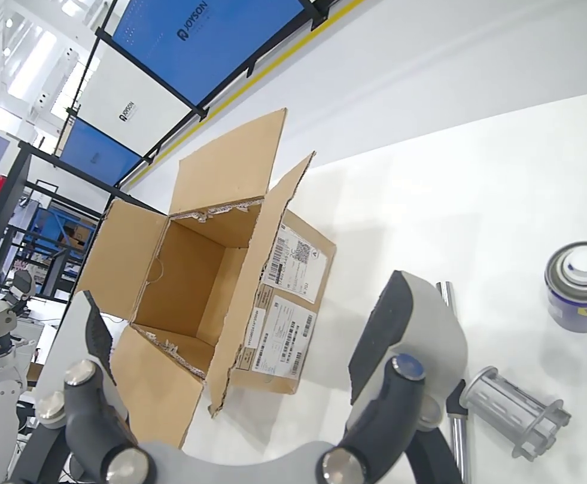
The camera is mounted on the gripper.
So how far away from us is the spot at x=106, y=252 in this picture?
Answer:
about 492 millimeters
So how far away from us is the spot at x=227, y=459 in this picture?
Answer:
about 430 millimeters
So how far away from us is the spot at x=474, y=213 in this picture?
Answer:
about 359 millimeters
So how far away from us is the spot at x=390, y=271 in this picture?
Answer:
about 394 millimeters
So how far away from us is the spot at x=255, y=54 in this picture?
Answer:
about 2411 millimeters
So how far away from us is the spot at x=249, y=228 in this picture?
Answer:
about 477 millimeters
Distance between the spot at x=474, y=213 and the spot at x=390, y=271 please
Answer:
about 115 millimeters
How far away from the viewer does the spot at x=277, y=75 sit?
Answer:
about 2292 millimeters
